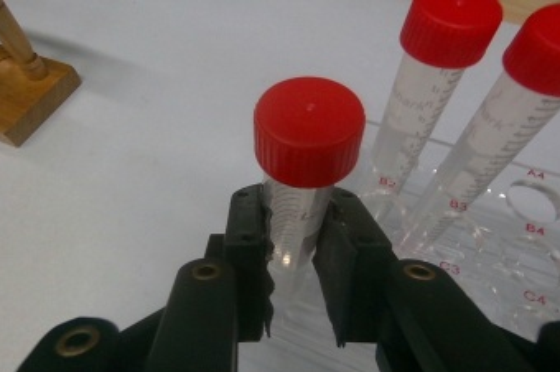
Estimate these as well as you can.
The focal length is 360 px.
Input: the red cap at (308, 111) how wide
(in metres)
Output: 0.017 m wide.
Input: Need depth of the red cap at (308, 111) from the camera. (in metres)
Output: Maybe 0.060 m.
